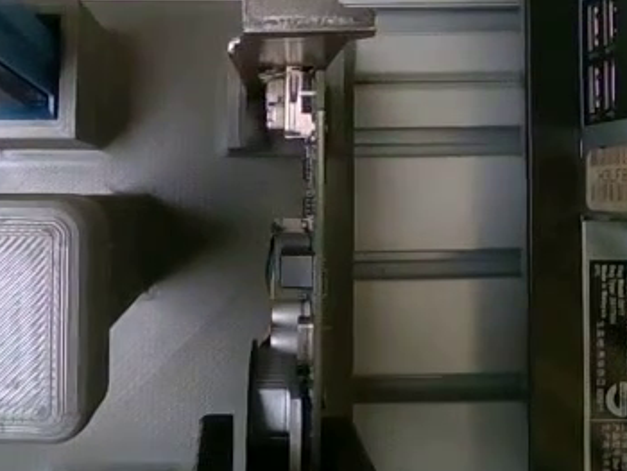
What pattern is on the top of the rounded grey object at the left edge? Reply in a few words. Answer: Diagonal ridges or lines
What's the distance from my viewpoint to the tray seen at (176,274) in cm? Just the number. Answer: 21.9
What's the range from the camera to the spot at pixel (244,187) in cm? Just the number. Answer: 22.1
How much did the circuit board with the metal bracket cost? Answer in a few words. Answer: Can't tell from the photo.
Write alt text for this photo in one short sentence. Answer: A circuit board seen edge-on beside a slotted rack, with grey holders on the left and labelled hardware on the right.
